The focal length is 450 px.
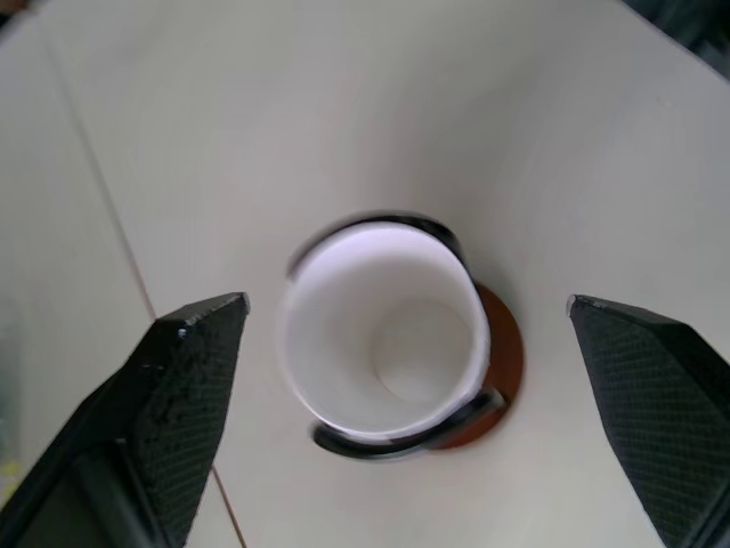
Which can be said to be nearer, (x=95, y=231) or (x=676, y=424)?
(x=676, y=424)

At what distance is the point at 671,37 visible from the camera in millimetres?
275

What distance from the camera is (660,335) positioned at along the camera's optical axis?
0.073 m

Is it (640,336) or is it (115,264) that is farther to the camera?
(115,264)

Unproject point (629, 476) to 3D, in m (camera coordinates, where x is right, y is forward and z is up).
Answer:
(0.048, 0.080, -0.036)

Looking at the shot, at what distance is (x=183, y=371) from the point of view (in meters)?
0.068

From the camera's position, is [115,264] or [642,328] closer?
[642,328]

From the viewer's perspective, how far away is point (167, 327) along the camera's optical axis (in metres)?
0.073

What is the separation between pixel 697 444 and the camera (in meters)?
0.063

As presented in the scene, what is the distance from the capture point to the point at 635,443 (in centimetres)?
7.8

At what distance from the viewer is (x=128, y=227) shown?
14.70 inches

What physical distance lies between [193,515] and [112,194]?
390mm

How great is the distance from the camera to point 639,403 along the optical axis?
0.077m

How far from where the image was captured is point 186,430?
6.9 cm

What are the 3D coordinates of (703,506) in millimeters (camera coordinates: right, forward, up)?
(48, 63, -33)

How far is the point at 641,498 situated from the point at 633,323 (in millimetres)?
30

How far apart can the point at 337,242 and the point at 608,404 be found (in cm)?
10.3

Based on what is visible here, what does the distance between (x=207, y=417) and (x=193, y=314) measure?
18 millimetres

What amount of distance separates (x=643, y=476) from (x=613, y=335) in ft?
0.081

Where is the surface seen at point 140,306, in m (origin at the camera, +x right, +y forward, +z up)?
(-0.171, 0.343, -0.024)
